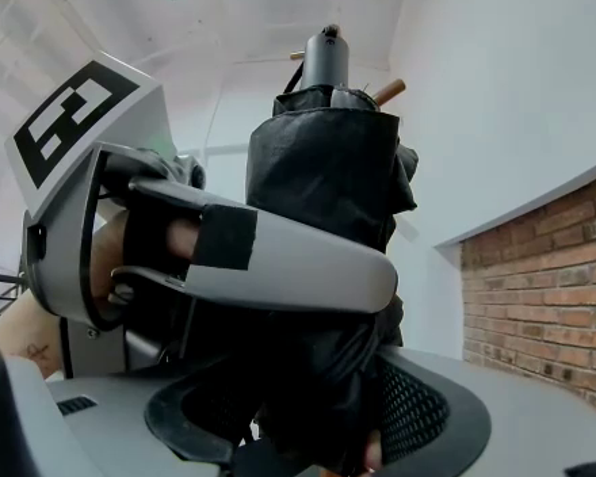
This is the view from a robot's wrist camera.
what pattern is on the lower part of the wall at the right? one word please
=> brick
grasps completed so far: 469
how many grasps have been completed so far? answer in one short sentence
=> 469 grasps have been completed so far.
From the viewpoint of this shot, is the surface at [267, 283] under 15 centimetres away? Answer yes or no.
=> yes
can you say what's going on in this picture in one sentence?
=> a grey gripper with a black and white marker on it is by a bundled black fabric item that looks like a folded umbrella, in a room with white walls and some brick.
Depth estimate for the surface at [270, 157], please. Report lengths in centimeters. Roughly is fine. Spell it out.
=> nine centimetres
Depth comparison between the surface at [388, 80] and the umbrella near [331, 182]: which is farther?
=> the surface at [388, 80]
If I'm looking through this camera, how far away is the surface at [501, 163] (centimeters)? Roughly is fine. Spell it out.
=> forty-three centimetres
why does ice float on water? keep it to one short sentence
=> ice floats because it's less dense than liquid water.
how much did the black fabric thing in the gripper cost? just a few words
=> can't tell from the photo
